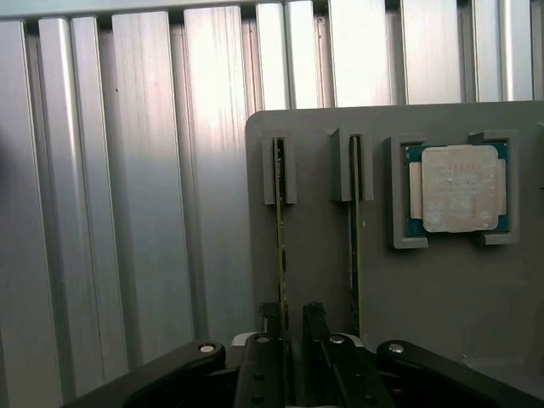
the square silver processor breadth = 0.05 metres.
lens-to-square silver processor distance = 0.17 metres.
